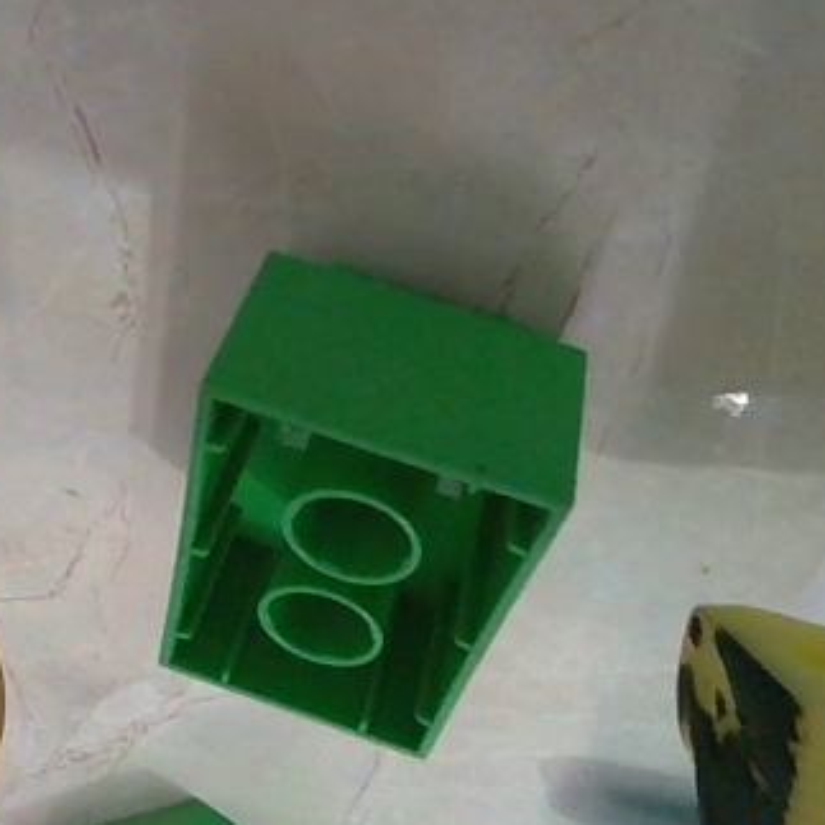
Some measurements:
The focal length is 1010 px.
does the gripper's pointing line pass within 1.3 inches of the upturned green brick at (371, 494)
yes

